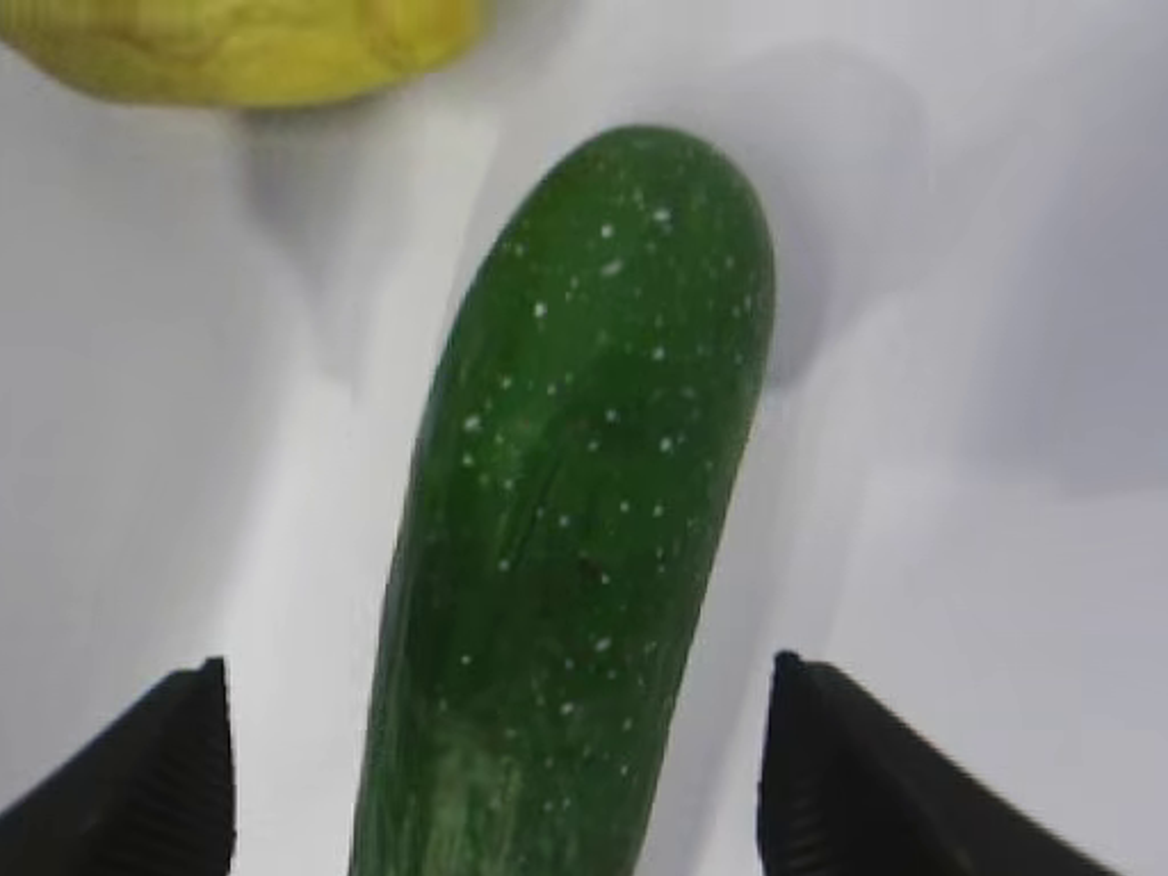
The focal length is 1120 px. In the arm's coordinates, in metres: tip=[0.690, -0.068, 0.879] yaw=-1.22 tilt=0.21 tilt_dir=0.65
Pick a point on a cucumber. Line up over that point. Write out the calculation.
Cucumber: at (566, 619)
Going straight down, the gripper lands at: (500, 660)
Error right in the image: about 0.008 m
Error up in the image: about 0.005 m
Image right, in the arm's axes = (cos(yaw), sin(yaw)) = (cos(-1.22), sin(-1.22)) = (0.344, -0.939)
Image up, in the arm's axes = (-sin(yaw), cos(yaw)) = (0.939, 0.344)
Move = error right * image right + error up * image up = 0.008 * (0.344, -0.939) + 0.005 * (0.939, 0.344) = (0.007, -0.006) m
Target = tip + move = (0.690, -0.068) + (0.007, -0.006) = (0.697, -0.074) m
Length of the move = sqrt(0.007^2 + (-0.006)^2) = 0.009 m
Lined up before the move (within 0.02 m)? 0.009 < 0.02, so yes
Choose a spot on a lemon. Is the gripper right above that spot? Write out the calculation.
Lemon: at (226, 46)
Going straight down, the gripper lands at: (500, 660)
Error right in the image: about -0.032 m
Error up in the image: about 0.075 m
Image right, in the arm's axes = (cos(yaw), sin(yaw)) = (cos(-1.22), sin(-1.22)) = (0.344, -0.939)
Image up, in the arm's axes = (-sin(yaw), cos(yaw)) = (0.939, 0.344)
Move = error right * image right + error up * image up = -0.032 * (0.344, -0.939) + 0.075 * (0.939, 0.344) = (0.059, 0.056) m
Target = tip + move = (0.690, -0.068) + (0.059, 0.056) = (0.749, -0.012) m
Length of the move = sqrt(0.059^2 + 0.056^2) = 0.081 m
Lined up (within 0.02 m)? 0.081 >= 0.02, so no
